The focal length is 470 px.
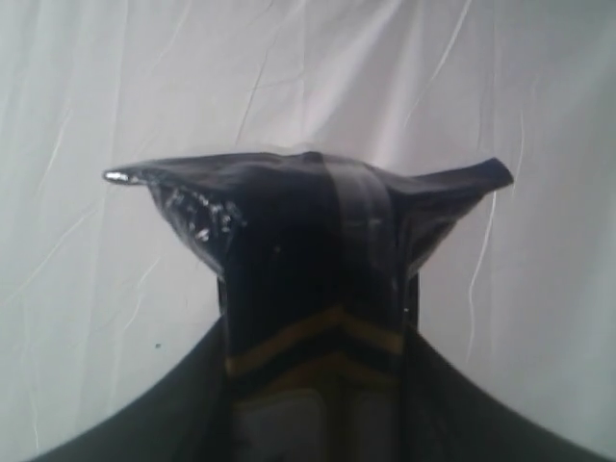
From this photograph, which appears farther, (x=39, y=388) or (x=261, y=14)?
(x=261, y=14)

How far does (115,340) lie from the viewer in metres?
0.539

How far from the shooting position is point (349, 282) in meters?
0.094

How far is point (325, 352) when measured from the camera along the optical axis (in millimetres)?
95

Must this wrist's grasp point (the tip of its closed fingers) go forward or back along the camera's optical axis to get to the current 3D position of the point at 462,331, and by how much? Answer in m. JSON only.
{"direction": "forward", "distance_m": 0.417}

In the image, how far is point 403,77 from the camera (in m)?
0.603

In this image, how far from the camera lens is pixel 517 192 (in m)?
0.567

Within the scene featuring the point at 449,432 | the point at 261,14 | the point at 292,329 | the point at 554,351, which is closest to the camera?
the point at 449,432

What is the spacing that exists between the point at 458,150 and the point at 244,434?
538mm

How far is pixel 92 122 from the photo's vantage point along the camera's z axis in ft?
2.006

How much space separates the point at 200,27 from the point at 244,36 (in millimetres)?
62

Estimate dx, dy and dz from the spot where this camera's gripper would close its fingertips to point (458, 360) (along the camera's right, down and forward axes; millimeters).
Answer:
(169, 136, 411)

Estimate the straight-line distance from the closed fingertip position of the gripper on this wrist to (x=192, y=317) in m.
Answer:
0.450

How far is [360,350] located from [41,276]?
0.563 meters

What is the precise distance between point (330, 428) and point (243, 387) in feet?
0.071

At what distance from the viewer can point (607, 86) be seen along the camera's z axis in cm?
58.4

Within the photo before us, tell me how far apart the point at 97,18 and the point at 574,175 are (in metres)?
0.646

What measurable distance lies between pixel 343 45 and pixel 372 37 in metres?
0.038

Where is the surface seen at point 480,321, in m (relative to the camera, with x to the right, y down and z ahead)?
(0.196, 0.126, 0.539)

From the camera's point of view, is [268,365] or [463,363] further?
[463,363]

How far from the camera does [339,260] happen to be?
93 mm

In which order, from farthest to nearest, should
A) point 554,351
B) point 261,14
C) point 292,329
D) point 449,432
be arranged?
point 261,14
point 554,351
point 292,329
point 449,432

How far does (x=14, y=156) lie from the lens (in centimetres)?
60.0

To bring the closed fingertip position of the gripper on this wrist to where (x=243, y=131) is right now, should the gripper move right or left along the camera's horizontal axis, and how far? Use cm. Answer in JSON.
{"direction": "left", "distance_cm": 8.0}

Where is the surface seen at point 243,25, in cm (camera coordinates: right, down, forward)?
(-8.6, -24.7, 63.8)

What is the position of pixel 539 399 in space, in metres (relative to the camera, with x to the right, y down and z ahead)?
(0.251, 0.206, 0.519)

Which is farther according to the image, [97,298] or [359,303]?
[97,298]
